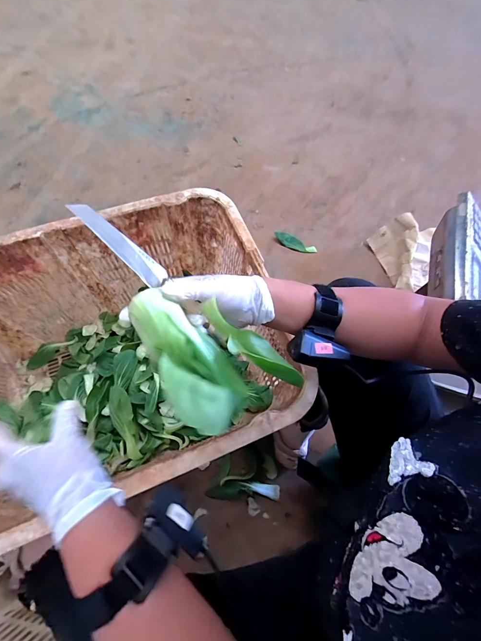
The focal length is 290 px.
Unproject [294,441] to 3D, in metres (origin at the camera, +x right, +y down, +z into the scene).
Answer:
(0.121, 0.272, 0.649)

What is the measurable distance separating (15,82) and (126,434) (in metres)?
1.521

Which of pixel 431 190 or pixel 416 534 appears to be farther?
pixel 431 190

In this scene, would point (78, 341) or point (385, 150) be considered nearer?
point (78, 341)

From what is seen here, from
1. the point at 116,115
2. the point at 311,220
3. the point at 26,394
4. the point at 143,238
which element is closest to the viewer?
the point at 143,238

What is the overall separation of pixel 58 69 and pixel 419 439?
5.979 ft

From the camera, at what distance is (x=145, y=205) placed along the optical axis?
0.543 metres

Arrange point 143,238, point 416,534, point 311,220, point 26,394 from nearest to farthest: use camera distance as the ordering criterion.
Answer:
1. point 416,534
2. point 143,238
3. point 26,394
4. point 311,220

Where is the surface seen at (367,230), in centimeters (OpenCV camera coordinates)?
(46.1, -32.6, 104.0)

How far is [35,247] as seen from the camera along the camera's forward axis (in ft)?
1.709

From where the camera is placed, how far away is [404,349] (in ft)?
1.149

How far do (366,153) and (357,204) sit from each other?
294 mm

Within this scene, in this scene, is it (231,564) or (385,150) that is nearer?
(231,564)

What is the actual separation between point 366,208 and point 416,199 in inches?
9.36

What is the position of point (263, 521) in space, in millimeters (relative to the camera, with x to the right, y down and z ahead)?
(53, 459, 659)

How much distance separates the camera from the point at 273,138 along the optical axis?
1.147 metres

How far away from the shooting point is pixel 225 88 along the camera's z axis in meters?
1.245

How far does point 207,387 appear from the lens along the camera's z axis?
25.4cm

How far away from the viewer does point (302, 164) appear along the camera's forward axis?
1.125 meters

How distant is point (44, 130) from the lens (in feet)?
3.628

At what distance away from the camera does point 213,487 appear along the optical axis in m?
0.667

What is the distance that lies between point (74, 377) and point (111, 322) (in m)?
0.162

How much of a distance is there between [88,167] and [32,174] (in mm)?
206
